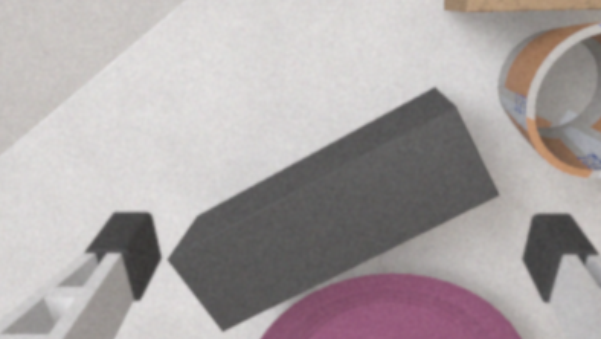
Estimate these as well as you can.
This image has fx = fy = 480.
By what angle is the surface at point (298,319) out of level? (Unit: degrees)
29°.
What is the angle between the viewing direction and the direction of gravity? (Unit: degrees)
20°.
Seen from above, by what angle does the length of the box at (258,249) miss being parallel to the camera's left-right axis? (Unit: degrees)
31°.
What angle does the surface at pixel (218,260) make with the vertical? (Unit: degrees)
90°.
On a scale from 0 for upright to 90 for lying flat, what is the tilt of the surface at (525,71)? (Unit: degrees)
5°.
